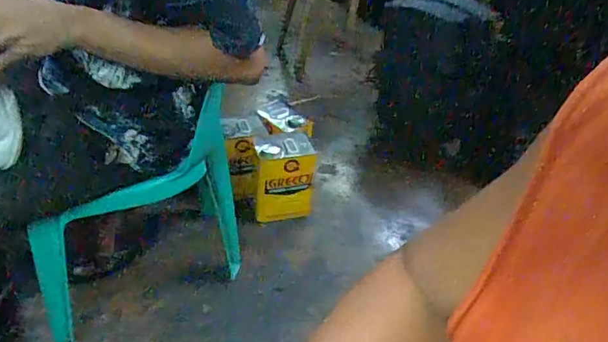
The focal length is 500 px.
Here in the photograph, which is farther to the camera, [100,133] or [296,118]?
[296,118]

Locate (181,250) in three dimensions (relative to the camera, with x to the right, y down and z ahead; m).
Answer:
(-0.253, 0.165, 1.015)

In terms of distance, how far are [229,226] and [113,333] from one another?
31.6cm

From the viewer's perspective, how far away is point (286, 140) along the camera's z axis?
130.9cm

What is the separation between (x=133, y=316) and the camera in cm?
99.9

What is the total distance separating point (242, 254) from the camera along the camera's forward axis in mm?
1100

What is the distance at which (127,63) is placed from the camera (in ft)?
2.447

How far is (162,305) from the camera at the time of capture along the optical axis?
102.2 cm

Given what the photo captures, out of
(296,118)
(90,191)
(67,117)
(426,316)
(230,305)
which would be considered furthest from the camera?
(296,118)

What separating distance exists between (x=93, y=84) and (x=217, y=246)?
1.435ft

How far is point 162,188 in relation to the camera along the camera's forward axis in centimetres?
90.4

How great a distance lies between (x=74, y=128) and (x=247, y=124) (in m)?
0.613

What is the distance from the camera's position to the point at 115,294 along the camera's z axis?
0.983m

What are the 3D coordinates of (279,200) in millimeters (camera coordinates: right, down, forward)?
(-67, 79, 1341)

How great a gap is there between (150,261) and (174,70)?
1.358ft

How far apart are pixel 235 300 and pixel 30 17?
70.8 centimetres

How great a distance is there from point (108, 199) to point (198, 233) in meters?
0.211

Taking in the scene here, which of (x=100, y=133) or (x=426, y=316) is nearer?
(x=426, y=316)

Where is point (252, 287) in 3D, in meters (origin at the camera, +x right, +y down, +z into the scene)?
(-0.116, 0.260, 1.105)

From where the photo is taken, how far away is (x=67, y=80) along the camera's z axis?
2.409ft

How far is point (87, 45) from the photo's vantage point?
0.706m

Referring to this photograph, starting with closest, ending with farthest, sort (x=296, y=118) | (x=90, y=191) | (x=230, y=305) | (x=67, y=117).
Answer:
(x=67, y=117)
(x=90, y=191)
(x=230, y=305)
(x=296, y=118)

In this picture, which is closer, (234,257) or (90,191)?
(90,191)
